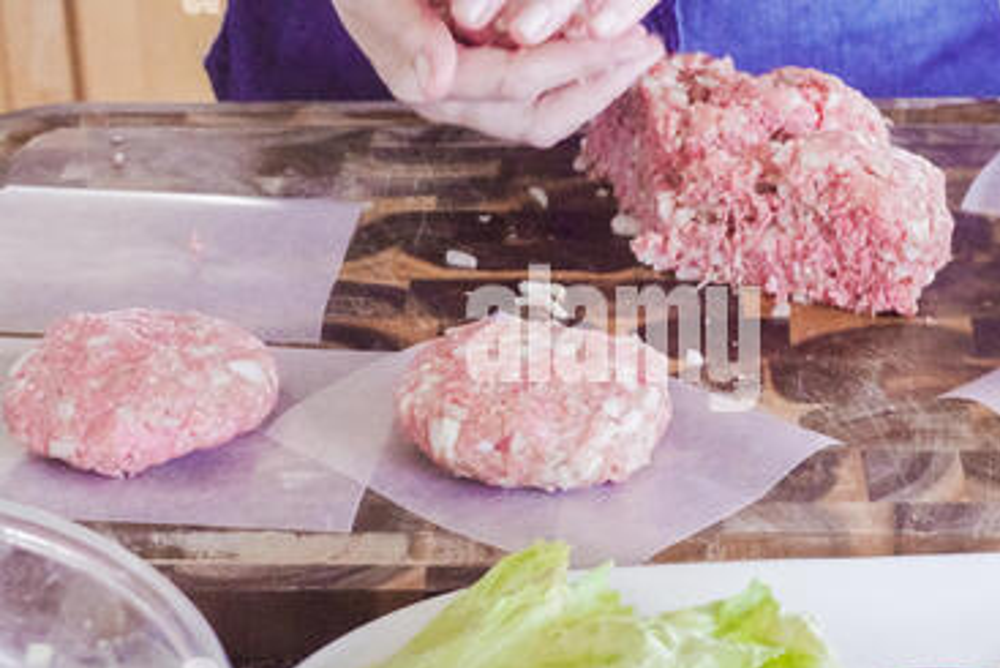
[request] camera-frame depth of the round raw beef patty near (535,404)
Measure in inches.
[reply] Approximately 36.8 inches.
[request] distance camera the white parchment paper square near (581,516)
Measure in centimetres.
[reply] Approximately 91.9 centimetres.
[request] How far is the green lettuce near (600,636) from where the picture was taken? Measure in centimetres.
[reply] Approximately 77.6 centimetres.
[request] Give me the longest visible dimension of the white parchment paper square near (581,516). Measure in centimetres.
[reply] Approximately 20.4 centimetres.
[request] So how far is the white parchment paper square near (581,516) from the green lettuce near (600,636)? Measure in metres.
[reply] Approximately 0.147 metres.
